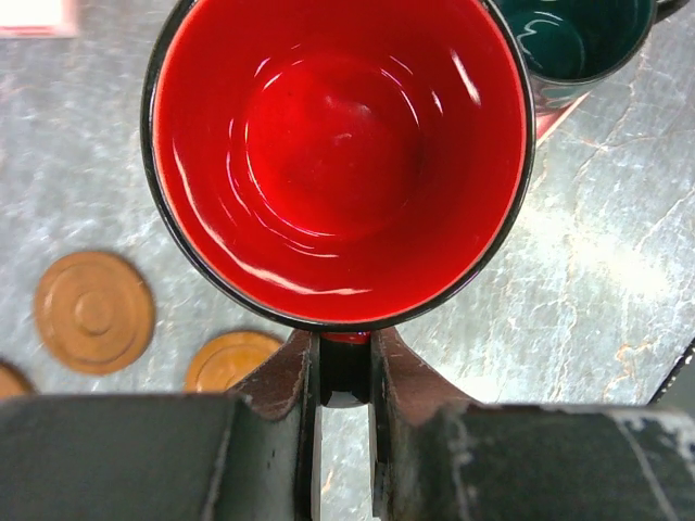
The distance between the lens and the red mug near x=337, y=152 is 13.9 centimeters.
The distance between the lens and the spot at pixel x=485, y=249 is 10.9 centimeters.
The distance between the lens and the spot at pixel x=62, y=169 is 37.0 centimeters.
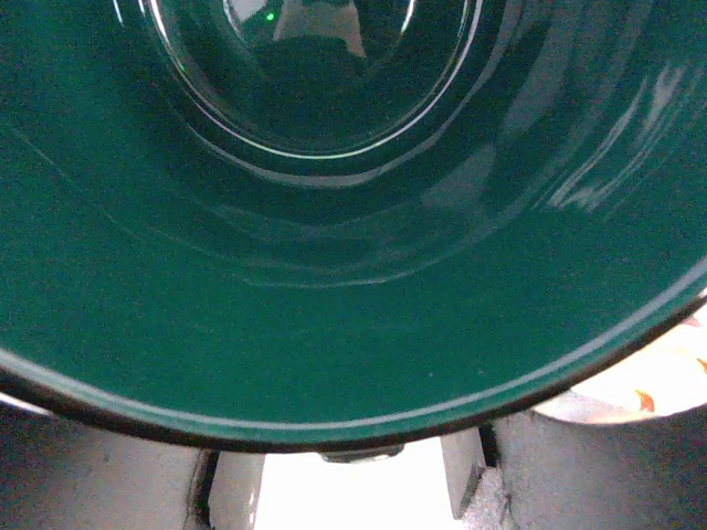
The distance between the lens and the spot at pixel x=619, y=385 is 17.3 centimeters.
The distance between the lens and the spot at pixel x=46, y=443 is 4.1 centimeters.
The distance between the lens and the spot at pixel x=369, y=502 is 20.8 centimeters.
